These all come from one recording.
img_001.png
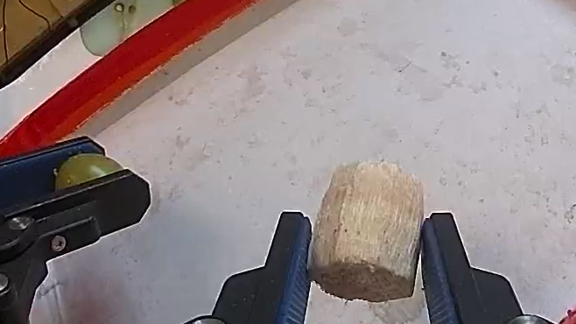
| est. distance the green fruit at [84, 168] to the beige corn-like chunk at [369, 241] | 4.6 in. |
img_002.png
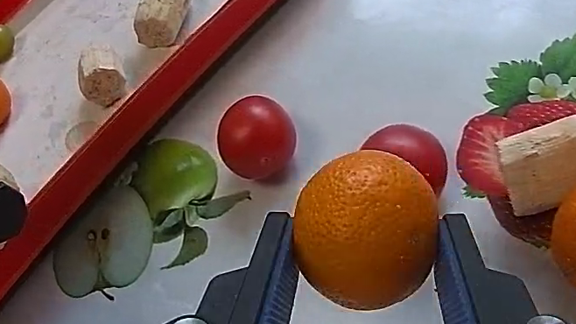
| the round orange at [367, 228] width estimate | 1.2 in. |
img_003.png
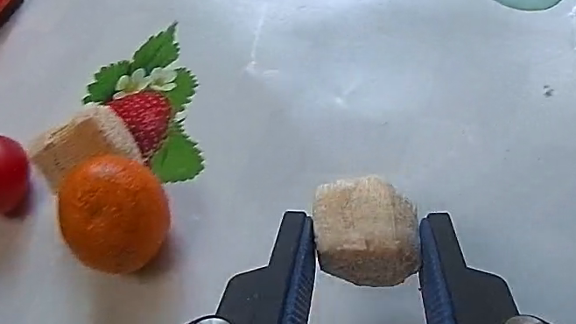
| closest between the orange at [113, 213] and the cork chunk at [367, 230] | The cork chunk. |
